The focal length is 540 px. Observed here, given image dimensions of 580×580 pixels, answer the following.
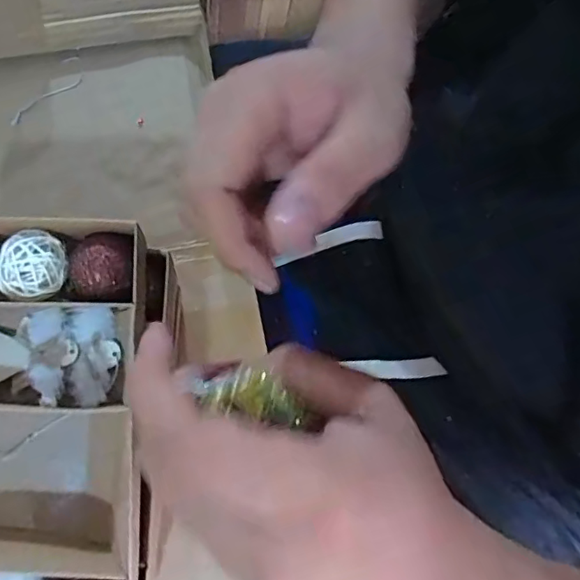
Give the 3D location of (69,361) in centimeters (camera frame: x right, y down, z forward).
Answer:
(-12.2, 3.8, 28.7)

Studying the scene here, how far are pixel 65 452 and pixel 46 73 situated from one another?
32.5cm

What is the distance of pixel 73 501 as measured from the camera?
29.0cm

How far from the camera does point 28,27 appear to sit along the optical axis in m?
0.415

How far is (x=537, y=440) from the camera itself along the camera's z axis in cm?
38.9

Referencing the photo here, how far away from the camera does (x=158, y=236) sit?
43.3 centimetres

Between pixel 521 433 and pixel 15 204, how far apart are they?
0.406m

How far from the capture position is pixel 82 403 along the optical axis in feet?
0.937

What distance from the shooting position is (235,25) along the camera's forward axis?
0.778 metres

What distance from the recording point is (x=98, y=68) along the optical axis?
17.32 inches

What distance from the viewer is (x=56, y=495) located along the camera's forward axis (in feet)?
0.952

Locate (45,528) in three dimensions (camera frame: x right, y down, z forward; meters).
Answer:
(-0.131, 0.123, 0.286)

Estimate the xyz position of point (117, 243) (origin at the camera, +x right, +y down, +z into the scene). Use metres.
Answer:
(-0.094, -0.025, 0.277)

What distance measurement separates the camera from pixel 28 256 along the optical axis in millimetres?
263
